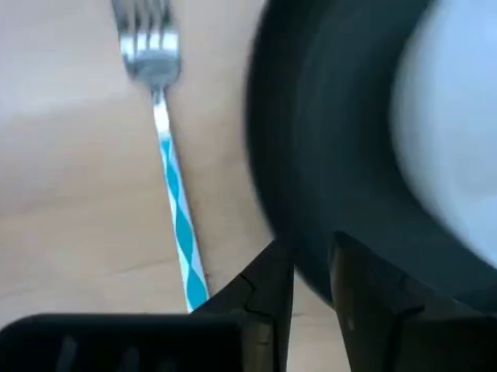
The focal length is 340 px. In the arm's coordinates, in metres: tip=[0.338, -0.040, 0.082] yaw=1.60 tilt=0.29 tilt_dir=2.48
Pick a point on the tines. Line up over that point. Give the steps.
Tines: pixel (146, 47)
Where the gripper would land: (268, 209)
Offset right in the image ~ -0.061 m
Offset up in the image ~ 0.085 m
Image right, in the arm's axes = (cos(yaw), sin(yaw)) = (cos(1.60), sin(1.60)) = (-0.029, 1.000)
Image up, in the arm's axes = (-sin(yaw), cos(yaw)) = (-1.000, -0.029)
Move = offset right * image right + offset up * image up = -0.061 * (-0.029, 1.000) + 0.085 * (-1.000, -0.029) = (-0.083, -0.063) m
Target = tip + move = (0.338, -0.040) + (-0.083, -0.063) = (0.255, -0.103) m
Length of the move = sqrt((-0.083)**2 + (-0.063)**2) = 0.104 m
Lined up before moving (within 0.02 m)? 0.104 >= 0.02, so no
